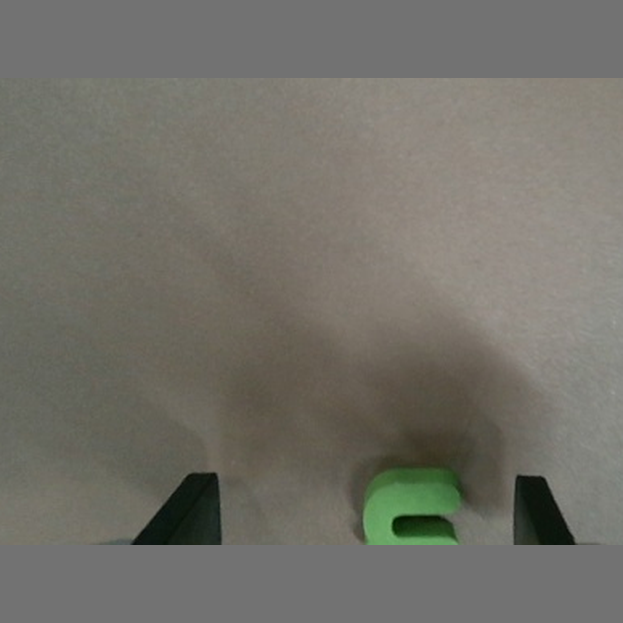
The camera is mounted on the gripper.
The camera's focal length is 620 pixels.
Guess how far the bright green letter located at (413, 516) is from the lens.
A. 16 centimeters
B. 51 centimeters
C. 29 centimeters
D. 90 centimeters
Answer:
A.
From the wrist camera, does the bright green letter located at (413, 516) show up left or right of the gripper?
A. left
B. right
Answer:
B.
